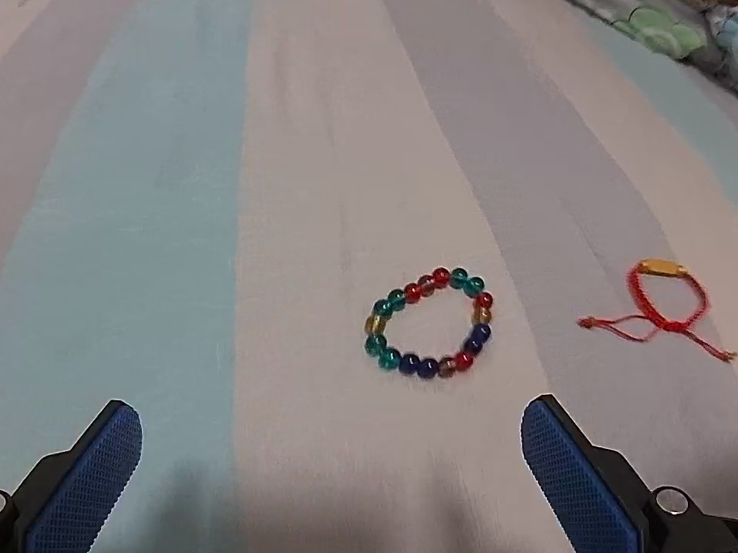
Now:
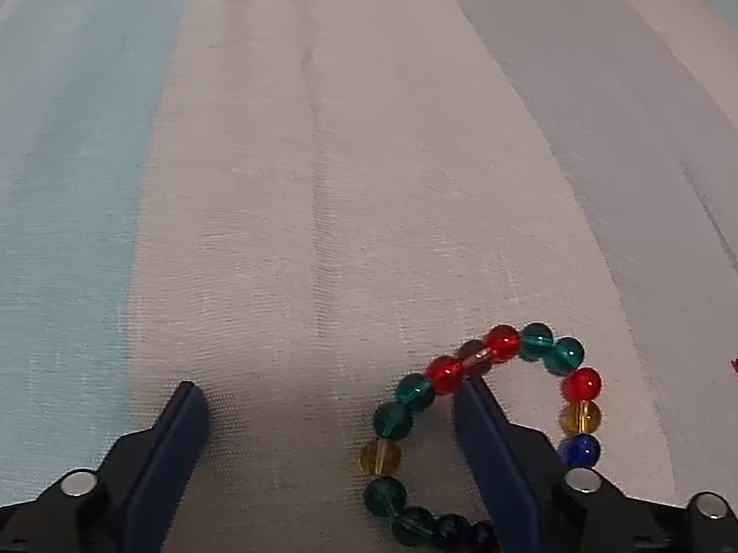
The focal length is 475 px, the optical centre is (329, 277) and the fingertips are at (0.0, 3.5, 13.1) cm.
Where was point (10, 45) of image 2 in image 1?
[114, 101]
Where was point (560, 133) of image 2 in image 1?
[482, 185]
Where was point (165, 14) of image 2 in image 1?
[233, 95]
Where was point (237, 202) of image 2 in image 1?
[296, 214]
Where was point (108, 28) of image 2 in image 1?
[193, 100]
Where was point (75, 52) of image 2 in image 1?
[171, 114]
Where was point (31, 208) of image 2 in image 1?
[163, 211]
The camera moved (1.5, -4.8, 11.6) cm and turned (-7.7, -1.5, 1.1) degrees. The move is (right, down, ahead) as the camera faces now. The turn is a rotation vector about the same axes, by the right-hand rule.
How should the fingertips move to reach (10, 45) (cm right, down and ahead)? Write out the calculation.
Same point in image 1: (114, 101)
Lens distortion: too large to triangulate
Estimated depth: about 19.6 cm
Right of the camera: about -17.7 cm
Down from the camera: about -12.9 cm
From the fingertips = (right, down, depth) - fingertips = (-17.7, -12.9, 19.6) - (0.0, 3.5, 13.1) = (-17.7, -16.4, 6.5) cm
Is that point where the fingertips would close? no
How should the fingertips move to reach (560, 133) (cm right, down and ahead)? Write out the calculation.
Same point in image 1: (482, 185)
Lens distortion: too large to triangulate
Estimated depth: about 16.2 cm
Right of the camera: about 8.9 cm
Down from the camera: about -5.6 cm
From the fingertips = (right, down, depth) - fingertips = (8.9, -5.6, 16.2) - (0.0, 3.5, 13.1) = (8.9, -9.1, 3.1) cm
Is that point where the fingertips would close? no
